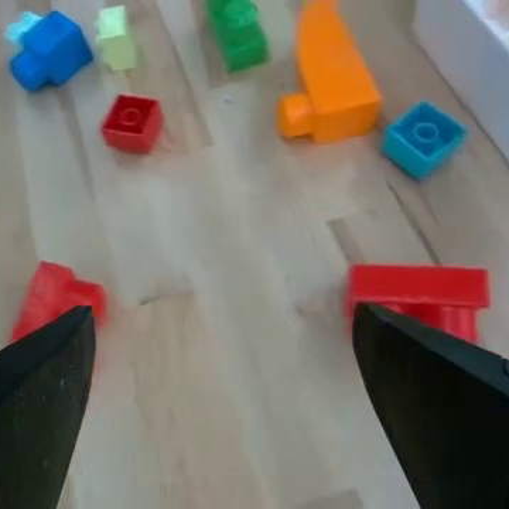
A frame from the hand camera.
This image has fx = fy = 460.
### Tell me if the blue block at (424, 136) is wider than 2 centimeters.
Yes

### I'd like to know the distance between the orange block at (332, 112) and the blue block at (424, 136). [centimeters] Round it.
6

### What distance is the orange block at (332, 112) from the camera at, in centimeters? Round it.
27

